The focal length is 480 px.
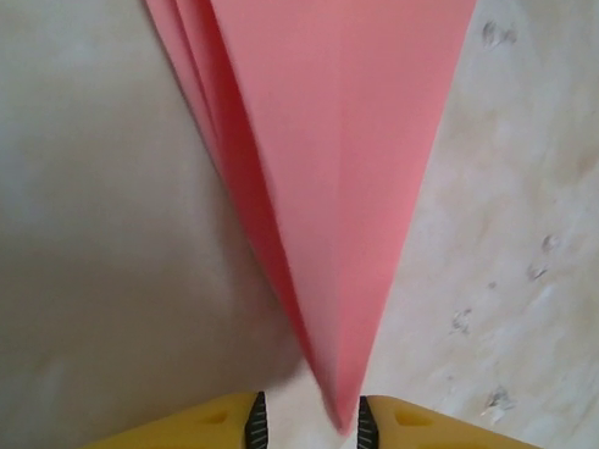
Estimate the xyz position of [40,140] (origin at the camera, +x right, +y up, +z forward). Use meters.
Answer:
(-0.040, 0.013, 0.074)

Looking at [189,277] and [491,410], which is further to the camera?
[491,410]

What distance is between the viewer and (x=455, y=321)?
13.6cm

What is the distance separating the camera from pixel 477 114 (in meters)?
0.127

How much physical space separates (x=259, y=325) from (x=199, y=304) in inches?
0.58

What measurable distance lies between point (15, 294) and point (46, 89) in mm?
32

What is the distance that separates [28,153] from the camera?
7.4cm

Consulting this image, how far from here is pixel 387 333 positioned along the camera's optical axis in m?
0.122

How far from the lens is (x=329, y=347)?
0.333ft

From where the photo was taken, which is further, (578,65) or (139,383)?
(578,65)

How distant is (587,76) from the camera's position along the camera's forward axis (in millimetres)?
153

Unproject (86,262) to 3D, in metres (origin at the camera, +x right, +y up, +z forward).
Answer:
(-0.036, -0.006, 0.080)

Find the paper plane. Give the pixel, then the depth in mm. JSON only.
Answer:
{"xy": [340, 129], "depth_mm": 102}

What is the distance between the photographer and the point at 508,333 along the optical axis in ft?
0.499

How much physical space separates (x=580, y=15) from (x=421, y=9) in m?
0.069

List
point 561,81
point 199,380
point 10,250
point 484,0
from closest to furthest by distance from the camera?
1. point 10,250
2. point 199,380
3. point 484,0
4. point 561,81

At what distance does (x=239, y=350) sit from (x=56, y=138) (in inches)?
2.07

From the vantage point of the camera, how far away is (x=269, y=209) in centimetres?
9.3
